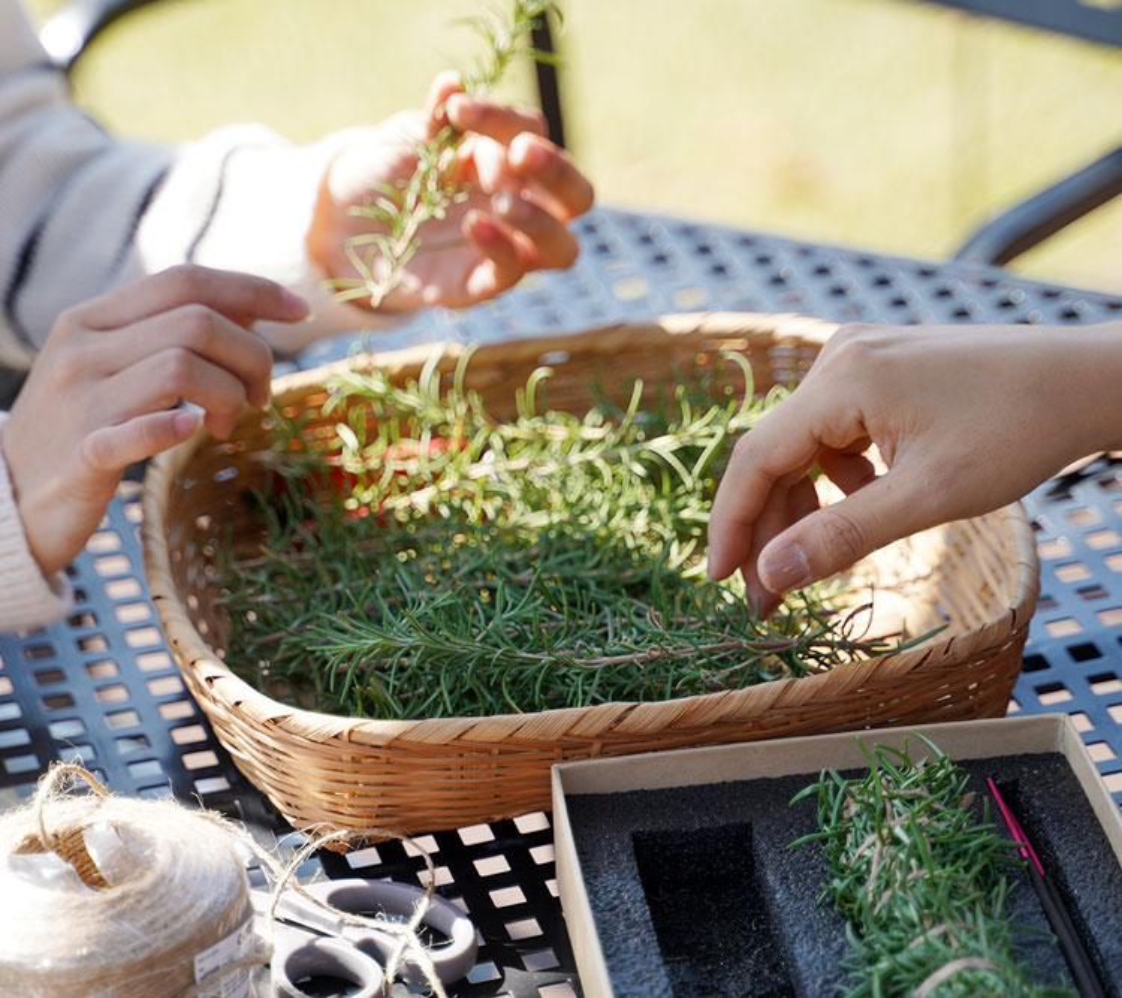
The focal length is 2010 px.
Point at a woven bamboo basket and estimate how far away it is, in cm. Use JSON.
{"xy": [527, 744], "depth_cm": 75.0}
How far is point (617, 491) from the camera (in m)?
0.939
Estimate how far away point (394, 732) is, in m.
0.745
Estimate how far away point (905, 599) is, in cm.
90.3
